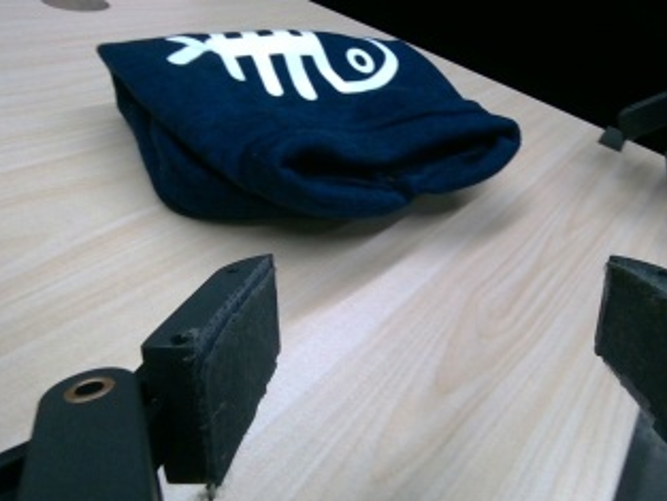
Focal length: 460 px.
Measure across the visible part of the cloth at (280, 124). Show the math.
Physical span ≈ 21.1 cm
Opposite edges: (128, 124), (516, 124)
Span in pixels = 516 − 128 = 388 px
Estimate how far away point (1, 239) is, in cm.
18.8
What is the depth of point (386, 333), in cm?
19.4
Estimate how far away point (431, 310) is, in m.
0.210
